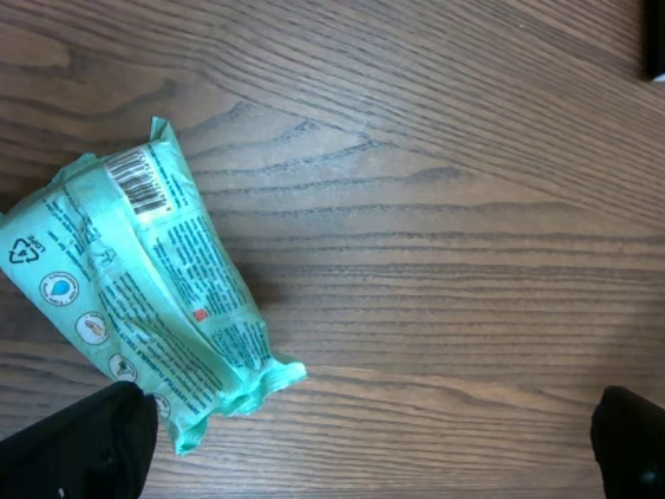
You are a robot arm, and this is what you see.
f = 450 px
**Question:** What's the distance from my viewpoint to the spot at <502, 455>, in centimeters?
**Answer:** 28.9

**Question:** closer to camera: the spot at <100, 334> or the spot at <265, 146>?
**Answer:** spot at <100, 334>

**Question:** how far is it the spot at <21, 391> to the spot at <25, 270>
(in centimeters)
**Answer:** 6.5

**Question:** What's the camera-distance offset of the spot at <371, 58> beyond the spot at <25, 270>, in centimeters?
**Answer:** 4.8

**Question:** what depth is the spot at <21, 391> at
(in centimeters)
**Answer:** 20.1

